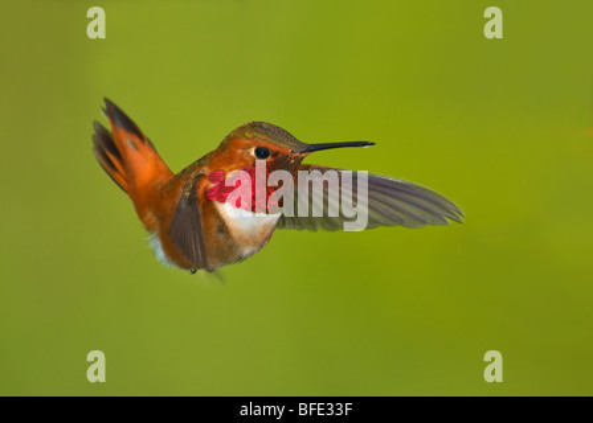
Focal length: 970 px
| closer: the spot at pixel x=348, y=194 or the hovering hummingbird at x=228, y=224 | hovering hummingbird at x=228, y=224 |
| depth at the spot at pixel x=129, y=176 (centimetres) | 21.0 |
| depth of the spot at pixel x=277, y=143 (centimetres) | 18.3 |
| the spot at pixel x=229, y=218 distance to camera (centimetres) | 19.3 |
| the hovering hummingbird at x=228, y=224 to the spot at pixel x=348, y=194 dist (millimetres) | 40 |
